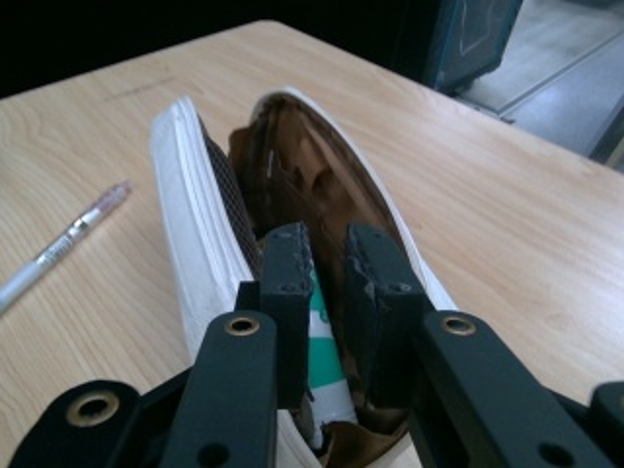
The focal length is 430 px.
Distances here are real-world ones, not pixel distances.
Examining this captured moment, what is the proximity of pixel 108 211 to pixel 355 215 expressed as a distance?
20.7 cm

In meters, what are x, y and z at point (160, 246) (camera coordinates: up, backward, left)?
(-0.009, -0.293, 0.107)

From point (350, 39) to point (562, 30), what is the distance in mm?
1603

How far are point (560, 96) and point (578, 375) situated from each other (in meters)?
1.89

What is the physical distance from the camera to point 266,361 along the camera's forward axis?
0.202ft

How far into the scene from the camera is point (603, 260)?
30.3 cm

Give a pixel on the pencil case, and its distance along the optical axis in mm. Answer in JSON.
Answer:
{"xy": [211, 242], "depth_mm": 152}

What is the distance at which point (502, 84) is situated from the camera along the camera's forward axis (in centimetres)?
183.8

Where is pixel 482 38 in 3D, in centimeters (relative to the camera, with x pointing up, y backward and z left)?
(73.6, -161.8, -63.8)

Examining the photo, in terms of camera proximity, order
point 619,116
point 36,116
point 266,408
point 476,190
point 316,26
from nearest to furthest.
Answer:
point 266,408 < point 476,190 < point 36,116 < point 316,26 < point 619,116

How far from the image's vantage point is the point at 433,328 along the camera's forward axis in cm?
7.1

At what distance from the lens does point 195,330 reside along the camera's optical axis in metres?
0.14

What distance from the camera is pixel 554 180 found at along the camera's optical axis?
365mm

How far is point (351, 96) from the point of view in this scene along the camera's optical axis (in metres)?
0.45

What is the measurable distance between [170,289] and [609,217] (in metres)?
0.33

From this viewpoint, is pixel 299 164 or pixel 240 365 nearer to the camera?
pixel 240 365

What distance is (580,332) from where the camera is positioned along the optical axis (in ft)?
0.85

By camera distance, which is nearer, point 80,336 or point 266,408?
point 266,408
